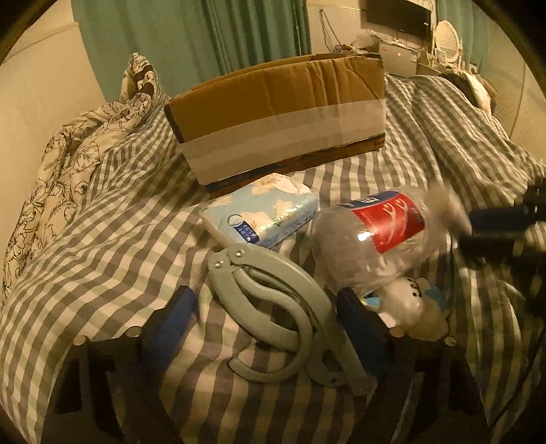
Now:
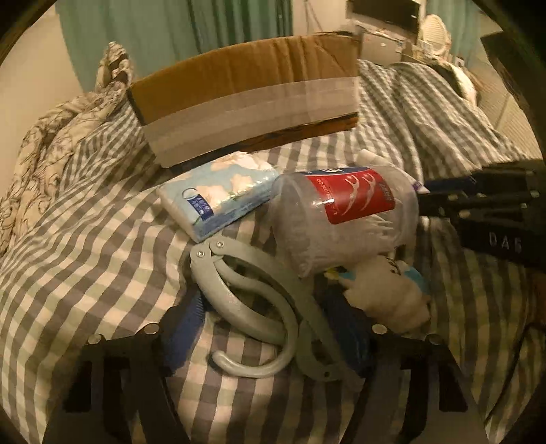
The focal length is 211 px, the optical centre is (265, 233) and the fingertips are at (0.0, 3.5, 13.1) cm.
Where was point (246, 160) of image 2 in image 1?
[285, 183]
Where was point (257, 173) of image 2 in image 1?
[297, 197]
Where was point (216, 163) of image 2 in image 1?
[257, 186]
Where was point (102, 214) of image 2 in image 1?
[145, 234]
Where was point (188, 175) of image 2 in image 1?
[230, 199]
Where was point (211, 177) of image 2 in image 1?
[253, 202]
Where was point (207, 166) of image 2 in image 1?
[248, 189]
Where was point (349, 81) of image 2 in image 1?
[378, 104]
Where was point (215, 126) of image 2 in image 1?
[253, 147]
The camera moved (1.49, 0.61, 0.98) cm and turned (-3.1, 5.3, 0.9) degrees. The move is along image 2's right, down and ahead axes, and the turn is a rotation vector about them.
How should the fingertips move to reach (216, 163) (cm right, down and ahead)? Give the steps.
In image 1: (257, 186)
Lens distortion: too large to triangulate
Depth by eye ≈ 14.2 cm
Right of the camera ≈ -3.4 cm
Down from the camera ≈ -5.0 cm
Offset = (right, down, depth) - fingertips = (-3.4, -5.0, 14.2) - (0.0, 3.5, 13.1) = (-3.4, -8.5, 1.1) cm
If I closed now, would that point be between the fingertips? no
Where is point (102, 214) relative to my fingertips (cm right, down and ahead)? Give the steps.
In image 1: (145, 234)
Lens distortion: too large to triangulate
Depth by eye ≈ 12.7 cm
Right of the camera ≈ -12.6 cm
Down from the camera ≈ -1.4 cm
Offset = (right, down, depth) - fingertips = (-12.6, -1.4, 12.7) - (0.0, 3.5, 13.1) = (-12.6, -4.9, -0.4) cm
If I closed now, would that point be between the fingertips? no
